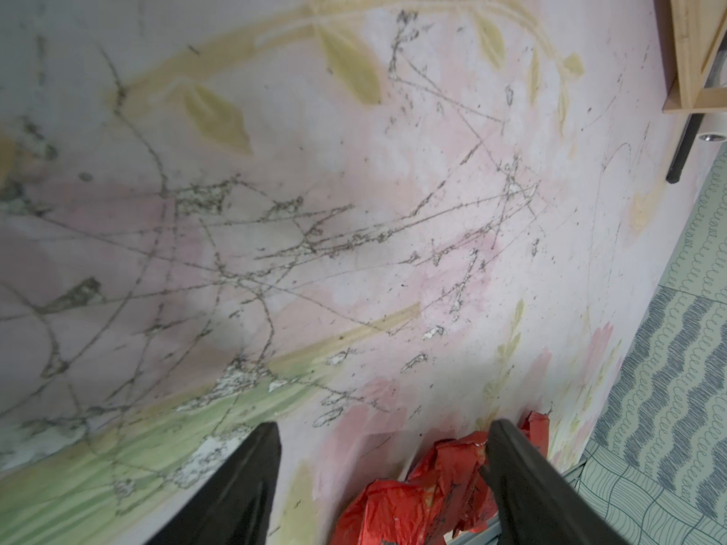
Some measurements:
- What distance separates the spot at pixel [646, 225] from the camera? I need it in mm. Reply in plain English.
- The camera is separated from the spot at pixel [646, 225] by 388 millimeters.
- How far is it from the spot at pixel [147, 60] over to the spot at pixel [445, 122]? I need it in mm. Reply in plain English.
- The spot at pixel [147, 60] and the spot at pixel [445, 122] are 110 millimeters apart.
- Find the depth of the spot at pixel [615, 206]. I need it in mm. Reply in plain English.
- The scene depth at the spot at pixel [615, 206] is 299 millimeters.
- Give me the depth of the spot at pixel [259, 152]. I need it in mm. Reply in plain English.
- Relative to the camera, the spot at pixel [259, 152] sits at a depth of 98 millimeters.
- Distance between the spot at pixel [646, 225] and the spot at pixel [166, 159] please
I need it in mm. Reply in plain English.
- The spot at pixel [646, 225] and the spot at pixel [166, 159] sit about 532 millimeters from each other.
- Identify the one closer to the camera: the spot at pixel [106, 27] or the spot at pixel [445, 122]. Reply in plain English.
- Between the spot at pixel [106, 27] and the spot at pixel [445, 122], the one closer to the camera is the spot at pixel [106, 27].
